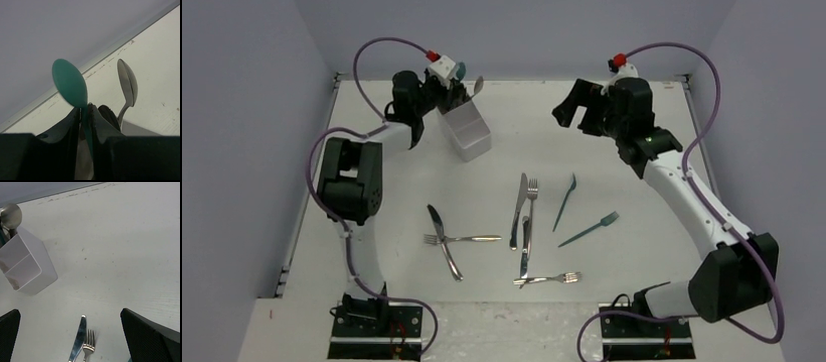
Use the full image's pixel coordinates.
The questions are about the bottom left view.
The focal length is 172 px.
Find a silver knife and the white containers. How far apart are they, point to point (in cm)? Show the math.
Silver knife: pixel (76, 351), depth: about 39.3 cm
White containers: pixel (22, 264), depth: about 41.6 cm
Gap in the image plane: about 24.2 cm
Depth gap = 41.6 - 39.3 = 2.3 cm
Distance = sqrt(gap in the image plane^2 + depth gap^2) = sqrt(24.2^2 + 2.3^2) = 24.3 cm
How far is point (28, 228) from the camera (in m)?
0.55
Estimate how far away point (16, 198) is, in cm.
61.9
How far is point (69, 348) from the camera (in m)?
0.41
